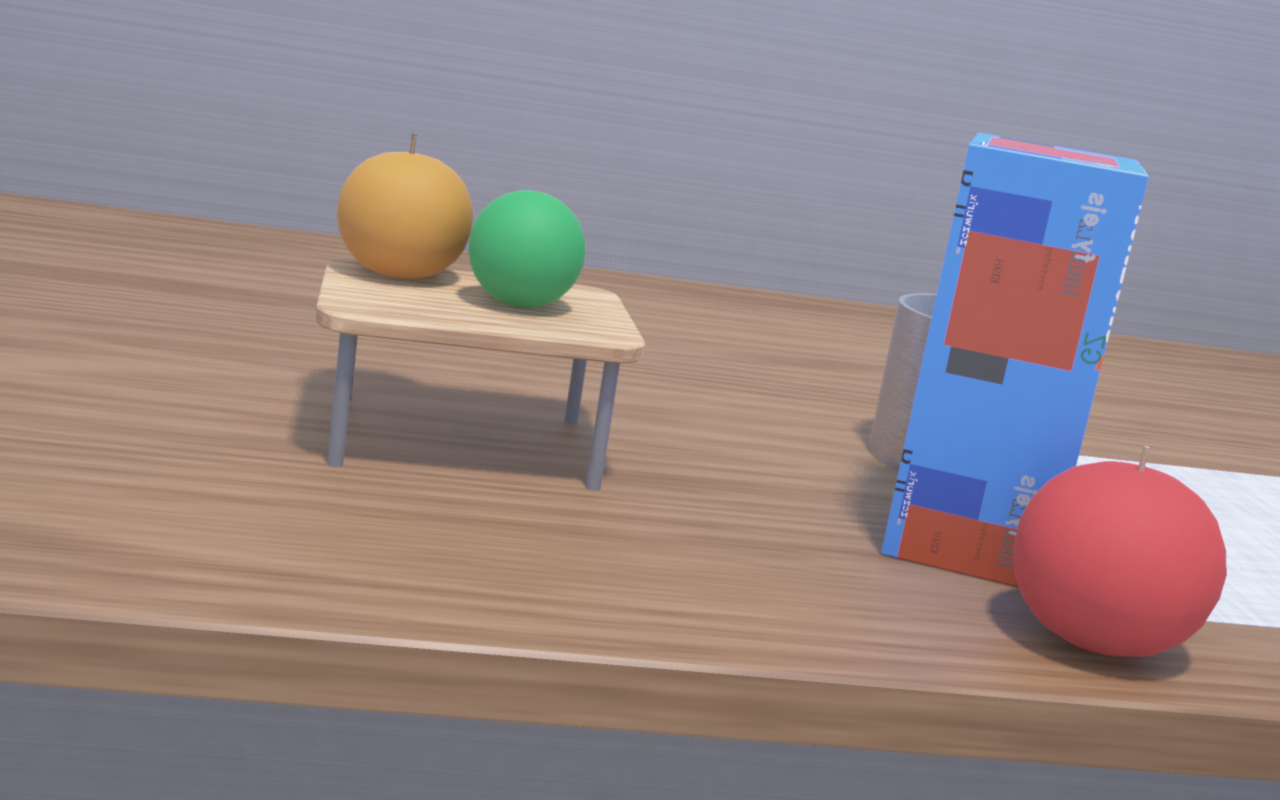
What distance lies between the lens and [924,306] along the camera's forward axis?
0.840m

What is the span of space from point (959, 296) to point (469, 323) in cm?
22.0

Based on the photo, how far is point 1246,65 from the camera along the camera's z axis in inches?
48.19

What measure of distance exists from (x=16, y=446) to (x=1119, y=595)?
0.467m

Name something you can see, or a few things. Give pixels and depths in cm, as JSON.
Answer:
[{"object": "box", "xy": [1011, 347], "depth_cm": 63.4}]

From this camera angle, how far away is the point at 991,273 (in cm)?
62.9

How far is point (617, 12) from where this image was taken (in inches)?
45.33

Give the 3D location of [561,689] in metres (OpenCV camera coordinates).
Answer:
(-0.029, 0.105, 0.530)

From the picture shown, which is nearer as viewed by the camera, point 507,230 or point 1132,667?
point 1132,667

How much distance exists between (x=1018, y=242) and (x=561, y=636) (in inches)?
10.21

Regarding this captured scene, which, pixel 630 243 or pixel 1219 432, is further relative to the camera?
pixel 630 243

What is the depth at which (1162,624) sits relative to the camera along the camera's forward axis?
566mm

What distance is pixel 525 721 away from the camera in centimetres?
53.2

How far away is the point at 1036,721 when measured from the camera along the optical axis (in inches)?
21.95

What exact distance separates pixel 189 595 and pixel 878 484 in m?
0.381

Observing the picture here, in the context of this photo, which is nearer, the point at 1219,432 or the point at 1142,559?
the point at 1142,559

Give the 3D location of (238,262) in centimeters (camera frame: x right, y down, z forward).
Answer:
(-28.5, -9.8, 103.4)

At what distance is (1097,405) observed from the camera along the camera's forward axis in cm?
101.8
